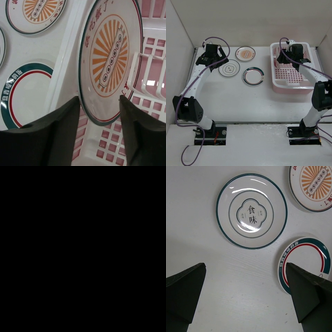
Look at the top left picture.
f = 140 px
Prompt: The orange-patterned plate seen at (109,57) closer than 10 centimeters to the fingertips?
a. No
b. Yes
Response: b.

